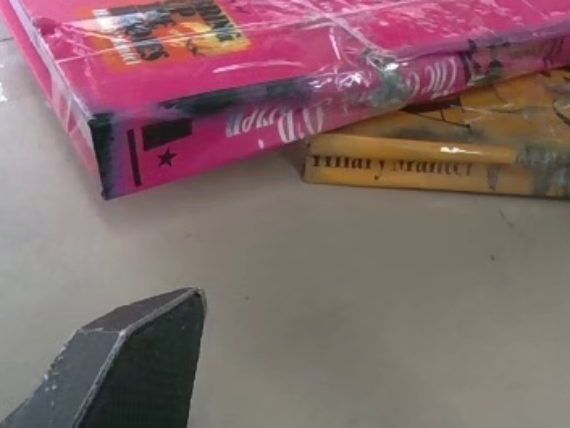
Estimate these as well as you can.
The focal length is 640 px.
The spot at 268,7 lies at roughly 0.232 meters from the camera.
Looking through the camera, the spot at 8,312 is about 0.184 meters away.
The spot at 401,348 is at a depth of 0.181 meters.
The actual distance between the spot at 394,299 and the spot at 268,7 is close to 0.112 meters.
